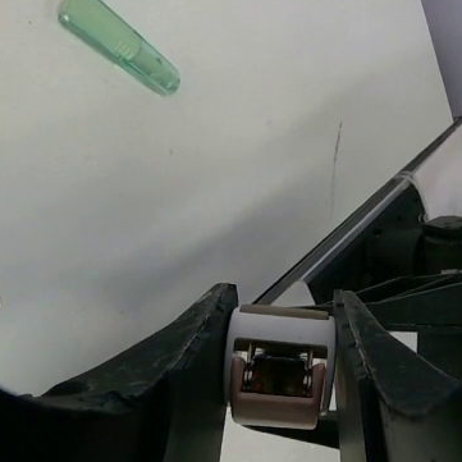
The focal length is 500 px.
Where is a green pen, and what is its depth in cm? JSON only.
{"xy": [86, 14], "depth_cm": 30.0}
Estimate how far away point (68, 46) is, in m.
0.306
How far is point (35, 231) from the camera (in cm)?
29.3
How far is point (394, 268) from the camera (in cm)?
47.6
